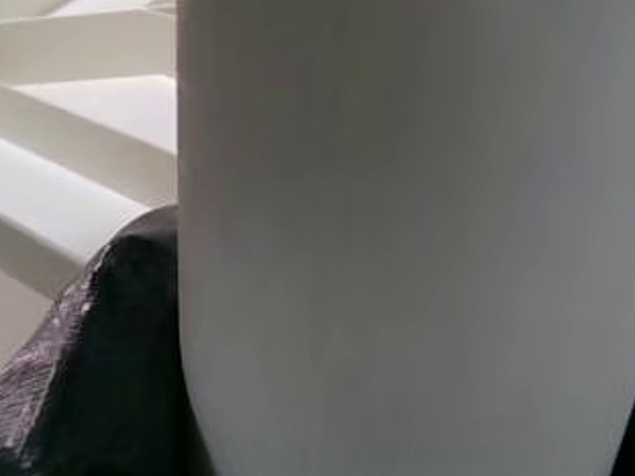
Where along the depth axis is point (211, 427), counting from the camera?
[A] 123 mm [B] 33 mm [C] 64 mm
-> C
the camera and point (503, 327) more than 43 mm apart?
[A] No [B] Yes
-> B
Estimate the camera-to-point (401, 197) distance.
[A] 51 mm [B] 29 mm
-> A
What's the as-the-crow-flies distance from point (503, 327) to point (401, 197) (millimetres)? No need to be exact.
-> 11 mm
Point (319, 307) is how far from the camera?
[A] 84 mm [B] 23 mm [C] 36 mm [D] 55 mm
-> D
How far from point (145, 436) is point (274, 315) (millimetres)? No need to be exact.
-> 15 mm
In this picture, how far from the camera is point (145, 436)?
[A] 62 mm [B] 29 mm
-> A
